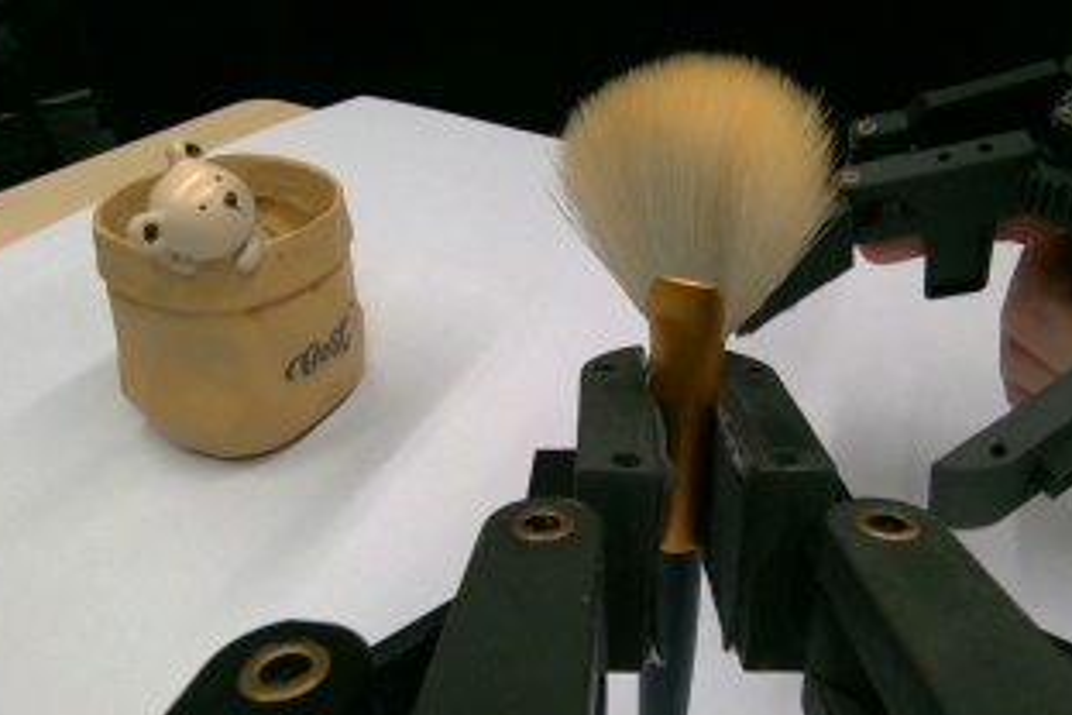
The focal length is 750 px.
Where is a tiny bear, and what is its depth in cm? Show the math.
Location: (207, 214)
Endpoints: (176, 271), (232, 173)
Size in the image = sqrt((232 - 176)**2 + (271 - 173)**2) = 113 px
Real size ~ 3.3 cm
Depth = focal length * real size / size in the image = 750 * 3.3 / 113 = 21.9 cm
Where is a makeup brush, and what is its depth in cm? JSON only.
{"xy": [688, 259], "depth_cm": 9.4}
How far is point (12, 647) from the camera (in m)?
0.200
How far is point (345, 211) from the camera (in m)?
0.256
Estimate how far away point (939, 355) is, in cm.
35.9
